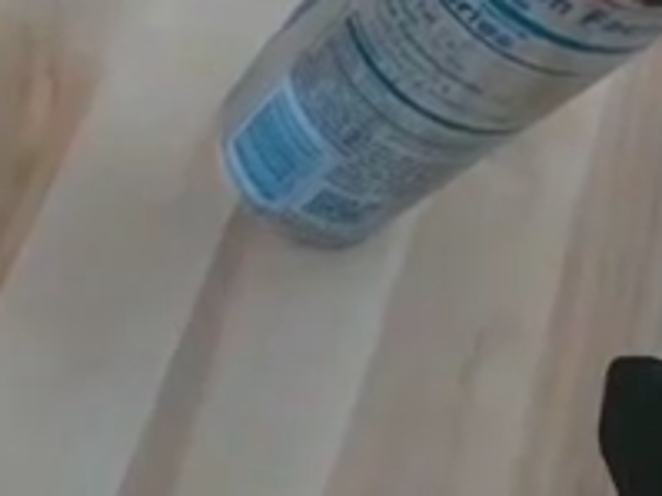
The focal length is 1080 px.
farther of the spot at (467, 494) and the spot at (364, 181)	spot at (467, 494)
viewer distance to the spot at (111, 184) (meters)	0.261
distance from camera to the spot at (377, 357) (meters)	0.279
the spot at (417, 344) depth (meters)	0.285
